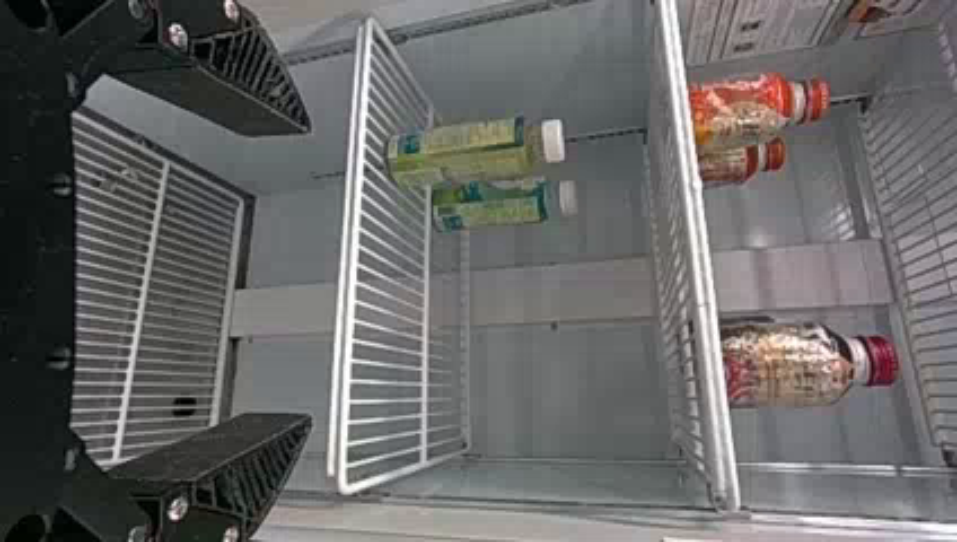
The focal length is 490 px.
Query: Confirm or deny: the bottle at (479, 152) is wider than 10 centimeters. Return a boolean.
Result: False
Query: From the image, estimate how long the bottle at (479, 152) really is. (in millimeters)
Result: 174
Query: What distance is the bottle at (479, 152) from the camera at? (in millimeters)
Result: 477
